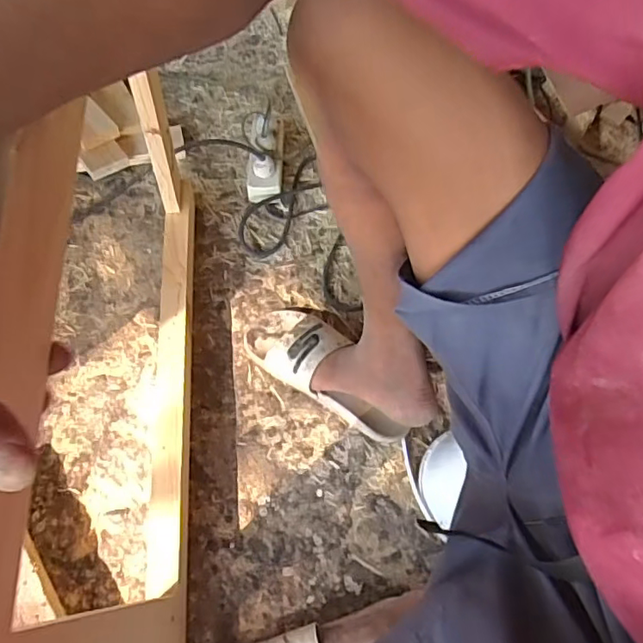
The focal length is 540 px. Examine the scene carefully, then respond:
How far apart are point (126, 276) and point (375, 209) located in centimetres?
49.2

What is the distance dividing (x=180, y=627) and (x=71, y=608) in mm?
156

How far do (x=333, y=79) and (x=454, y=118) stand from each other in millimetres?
89

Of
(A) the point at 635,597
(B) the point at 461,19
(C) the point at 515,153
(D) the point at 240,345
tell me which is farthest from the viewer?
(D) the point at 240,345

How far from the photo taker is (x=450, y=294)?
0.43m

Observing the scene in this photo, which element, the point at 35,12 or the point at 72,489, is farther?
the point at 72,489

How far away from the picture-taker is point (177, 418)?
0.68m

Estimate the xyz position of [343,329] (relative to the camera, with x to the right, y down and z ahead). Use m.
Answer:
(0.031, 0.010, 0.816)

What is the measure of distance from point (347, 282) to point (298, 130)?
31.8 centimetres

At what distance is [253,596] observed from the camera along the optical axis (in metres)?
0.66

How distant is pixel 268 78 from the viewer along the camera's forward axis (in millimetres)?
1031

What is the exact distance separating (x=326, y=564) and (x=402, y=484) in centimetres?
13.9

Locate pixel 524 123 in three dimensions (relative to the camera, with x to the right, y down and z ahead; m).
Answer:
(0.137, -0.134, 0.368)

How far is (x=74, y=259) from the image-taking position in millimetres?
813

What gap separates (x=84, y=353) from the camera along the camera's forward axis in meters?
0.76

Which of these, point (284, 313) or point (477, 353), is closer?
point (477, 353)

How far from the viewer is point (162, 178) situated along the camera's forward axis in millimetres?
726

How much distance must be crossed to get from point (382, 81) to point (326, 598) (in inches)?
22.95

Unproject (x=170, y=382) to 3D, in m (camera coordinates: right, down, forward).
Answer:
(-0.195, 0.077, 0.695)

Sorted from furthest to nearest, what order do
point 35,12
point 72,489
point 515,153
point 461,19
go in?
point 72,489
point 515,153
point 461,19
point 35,12

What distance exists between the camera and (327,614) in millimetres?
667

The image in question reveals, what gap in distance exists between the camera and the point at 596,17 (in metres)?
0.22

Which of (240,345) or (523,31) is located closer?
(523,31)
